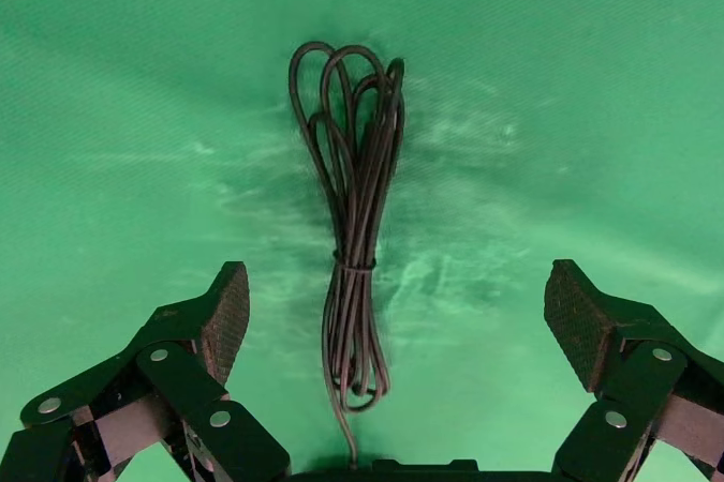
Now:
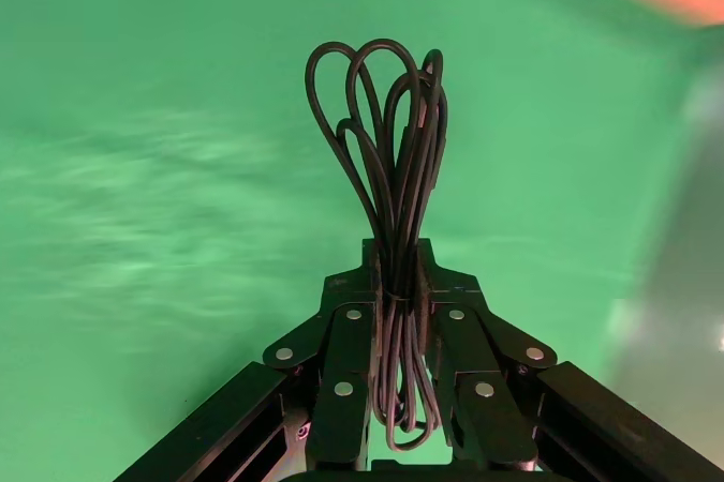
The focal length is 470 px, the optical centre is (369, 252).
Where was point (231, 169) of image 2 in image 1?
[459, 141]
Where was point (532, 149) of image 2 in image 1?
out of view
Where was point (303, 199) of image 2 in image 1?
[544, 187]
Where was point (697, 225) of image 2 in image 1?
out of view
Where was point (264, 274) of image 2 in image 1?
[477, 283]
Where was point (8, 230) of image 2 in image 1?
[175, 210]
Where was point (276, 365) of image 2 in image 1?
on the gripper
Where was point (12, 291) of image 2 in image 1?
[175, 287]
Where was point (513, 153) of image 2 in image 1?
out of view
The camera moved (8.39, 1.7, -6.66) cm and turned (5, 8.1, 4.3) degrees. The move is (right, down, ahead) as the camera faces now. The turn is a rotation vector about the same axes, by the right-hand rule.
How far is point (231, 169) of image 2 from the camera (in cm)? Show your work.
Match in image 1: (459, 141)
Lens distortion: small
Without the rotation = (459, 141) rotated by (-5, -8.1, -4.3) degrees = (384, 181)
Shift in x = 384 − 231 = 153 px
Pixels from centre = 384 − 369 = 15 px
Depth = (focal length × move right − pixels from centre × move ahead) ÷ shift = (470 × 8.39 − 15 × (-6.66)) ÷ 153 = (3943.3 − (-99.9)) ÷ 153 = 4043.2 ÷ 153 = 26.4 cm
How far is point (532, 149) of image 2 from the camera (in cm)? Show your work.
Match in image 1: out of view, so can't triangulate
Depth ≈ 31.2 cm
